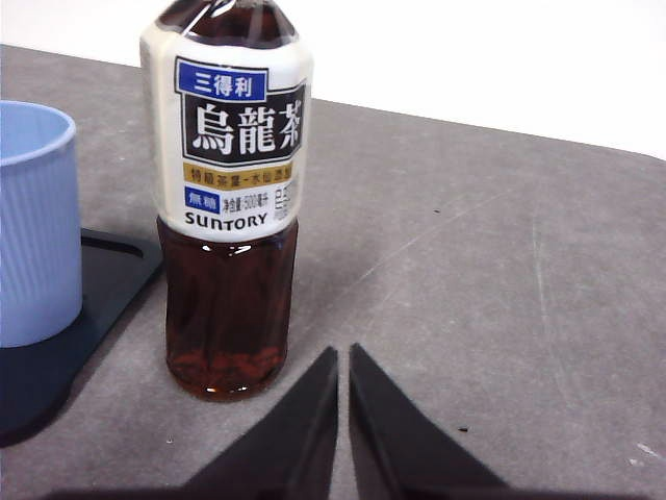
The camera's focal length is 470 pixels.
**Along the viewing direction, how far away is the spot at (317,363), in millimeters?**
The depth is 110mm.

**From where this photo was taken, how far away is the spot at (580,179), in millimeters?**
Somewhere near 575mm.

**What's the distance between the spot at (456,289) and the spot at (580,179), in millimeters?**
About 323mm.

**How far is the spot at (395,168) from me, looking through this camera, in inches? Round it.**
I'd estimate 21in.

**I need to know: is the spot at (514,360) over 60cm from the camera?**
No.

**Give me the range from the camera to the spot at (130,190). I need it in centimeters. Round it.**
Roughly 40cm.

